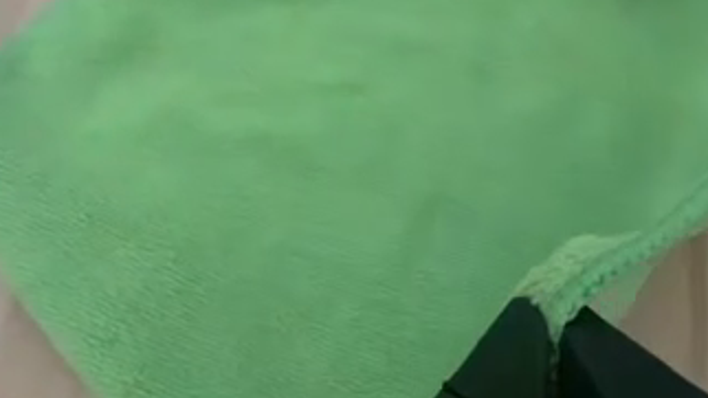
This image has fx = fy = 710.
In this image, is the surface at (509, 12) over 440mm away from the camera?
No
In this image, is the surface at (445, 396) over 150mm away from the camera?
No
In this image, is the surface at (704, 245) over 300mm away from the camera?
No
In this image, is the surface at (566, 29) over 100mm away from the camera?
Yes
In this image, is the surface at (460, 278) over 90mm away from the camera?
Yes
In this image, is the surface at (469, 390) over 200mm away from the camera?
No
